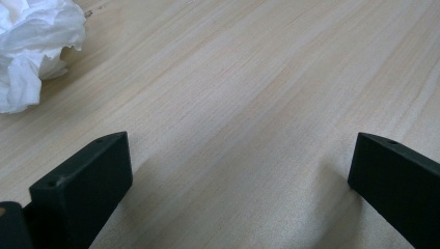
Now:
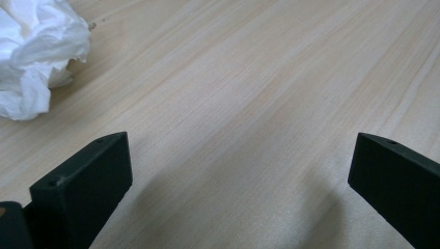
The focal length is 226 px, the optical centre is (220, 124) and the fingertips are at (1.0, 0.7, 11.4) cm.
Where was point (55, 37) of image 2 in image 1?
[46, 22]
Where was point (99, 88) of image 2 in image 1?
[96, 80]
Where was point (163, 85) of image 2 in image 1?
[165, 76]
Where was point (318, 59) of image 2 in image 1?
[330, 48]
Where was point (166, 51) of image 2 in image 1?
[168, 39]
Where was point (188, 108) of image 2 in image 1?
[192, 100]
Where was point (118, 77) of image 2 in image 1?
[117, 67]
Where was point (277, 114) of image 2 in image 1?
[288, 106]
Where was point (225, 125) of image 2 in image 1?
[233, 118]
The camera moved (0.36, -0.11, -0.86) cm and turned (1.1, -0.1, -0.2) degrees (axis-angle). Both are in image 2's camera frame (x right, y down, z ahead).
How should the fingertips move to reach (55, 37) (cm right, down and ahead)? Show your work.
Same point in image 1: (46, 22)
Lens distortion: small, but the point shifts too little to triangulate reliably
Depth by eye ≈ 9.9 cm
Right of the camera = (x - centre x) · depth / focal length = (55 - 220) · 9.9 / 226 = -7.2 cm
Down from the camera = (y - centre y) · depth / focal length = (37 - 124) · 9.9 / 226 = -3.8 cm
Offset = (right, down, depth) - fingertips = (-7.2, -3.8, 9.9) - (1.0, 0.7, 11.4) = (-8.2, -4.5, -1.5) cm
Between the fingers? no
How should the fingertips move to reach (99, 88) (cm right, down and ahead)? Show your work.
Same point in image 1: (96, 80)
Lens distortion: small
With the camera's turn undone = (96, 80) rotated by (-1.1, 0.1, 0.2) degrees = (97, 84)
Disparity in y = 84 - 88 = -4 px, too small to triangulate
Depth by eye ≈ 13.4 cm
Right of the camera = (x - centre x) · depth / focal length = (99 - 220) · 13.4 / 226 = -7.2 cm
Down from the camera = (y - centre y) · depth / focal length = (88 - 124) · 13.4 / 226 = -2.1 cm
Offset = (right, down, depth) - fingertips = (-7.2, -2.1, 13.4) - (1.0, 0.7, 11.4) = (-8.2, -2.8, 2.0) cm
Between the fingers? no
